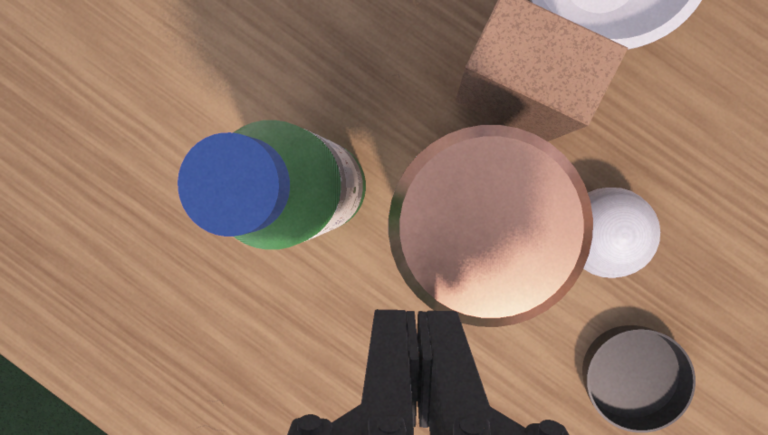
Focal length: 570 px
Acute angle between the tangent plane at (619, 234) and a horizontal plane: 8 degrees
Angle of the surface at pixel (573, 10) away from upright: 56 degrees
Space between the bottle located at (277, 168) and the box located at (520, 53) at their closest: 60mm
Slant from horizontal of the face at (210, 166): 0 degrees
